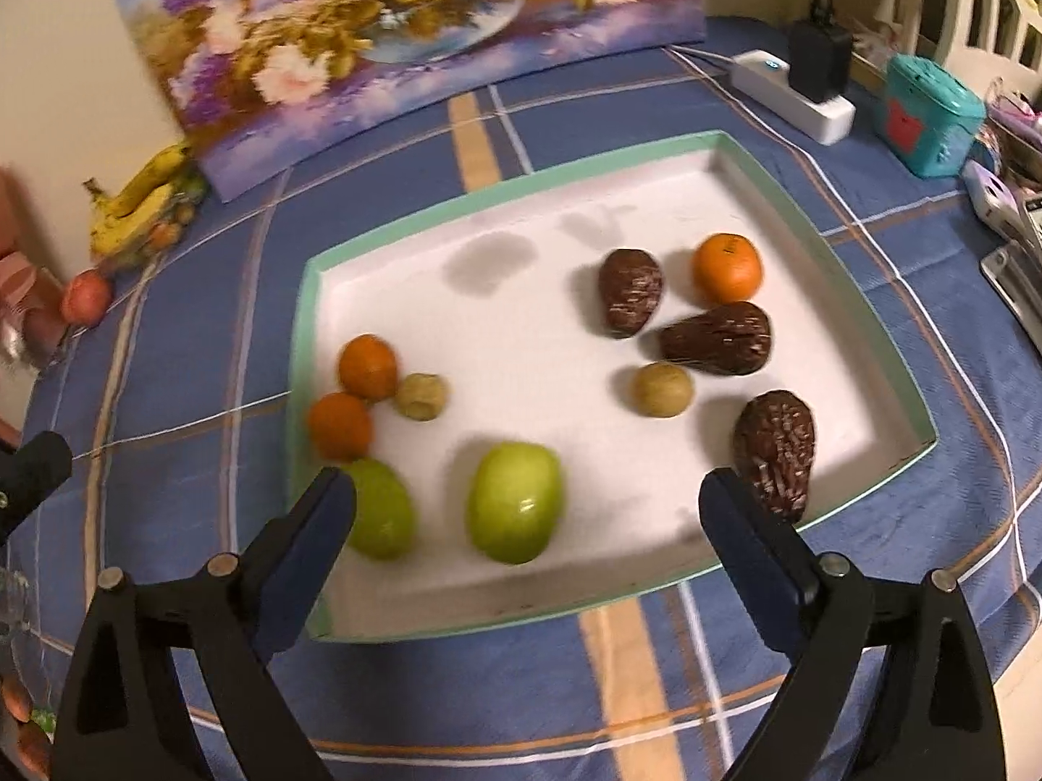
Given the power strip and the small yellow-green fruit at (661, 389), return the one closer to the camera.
the small yellow-green fruit
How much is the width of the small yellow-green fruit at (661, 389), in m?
roughly 0.027m
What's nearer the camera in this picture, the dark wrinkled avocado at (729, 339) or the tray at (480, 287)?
the dark wrinkled avocado
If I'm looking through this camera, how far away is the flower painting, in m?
roughly 0.293m
